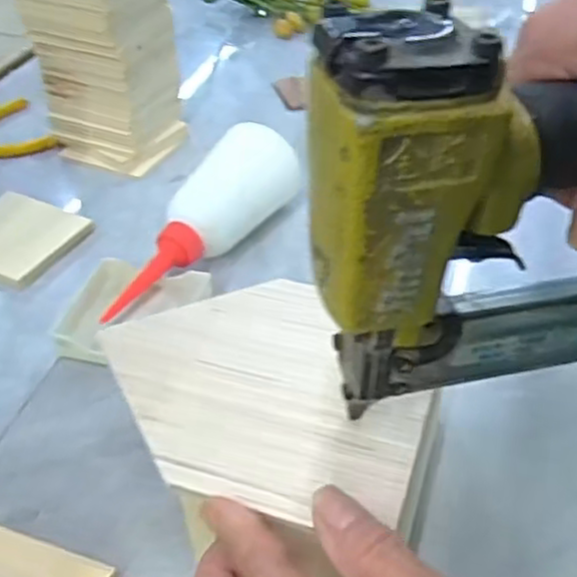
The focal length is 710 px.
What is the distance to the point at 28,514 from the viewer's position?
349mm

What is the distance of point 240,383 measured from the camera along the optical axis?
12.00 inches

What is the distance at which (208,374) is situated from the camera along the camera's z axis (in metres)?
0.31

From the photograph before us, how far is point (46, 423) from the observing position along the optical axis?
0.39m

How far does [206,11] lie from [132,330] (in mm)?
591

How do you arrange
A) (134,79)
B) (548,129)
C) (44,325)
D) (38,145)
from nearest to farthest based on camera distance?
1. (548,129)
2. (44,325)
3. (134,79)
4. (38,145)

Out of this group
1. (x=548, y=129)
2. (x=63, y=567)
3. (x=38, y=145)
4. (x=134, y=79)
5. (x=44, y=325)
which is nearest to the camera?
(x=548, y=129)

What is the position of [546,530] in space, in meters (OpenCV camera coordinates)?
(0.121, 0.113, 0.336)

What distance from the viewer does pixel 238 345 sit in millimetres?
321

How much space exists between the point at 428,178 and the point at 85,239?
375mm

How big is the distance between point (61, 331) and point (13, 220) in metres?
0.15

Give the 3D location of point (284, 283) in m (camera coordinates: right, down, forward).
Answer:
(-0.002, -0.002, 0.348)

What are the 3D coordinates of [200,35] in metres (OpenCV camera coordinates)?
(-0.099, -0.287, 0.794)

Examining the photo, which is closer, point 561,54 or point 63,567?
point 561,54

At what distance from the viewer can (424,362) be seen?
0.859 ft

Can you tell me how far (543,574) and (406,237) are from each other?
200 millimetres

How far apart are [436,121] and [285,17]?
2.058 feet

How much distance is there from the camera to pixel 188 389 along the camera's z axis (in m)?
0.30

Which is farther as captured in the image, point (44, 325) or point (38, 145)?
point (38, 145)

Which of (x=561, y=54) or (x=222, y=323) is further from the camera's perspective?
(x=222, y=323)

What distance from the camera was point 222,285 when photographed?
480 mm

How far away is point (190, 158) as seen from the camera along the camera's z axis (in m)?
0.60

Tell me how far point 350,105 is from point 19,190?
44.3 centimetres
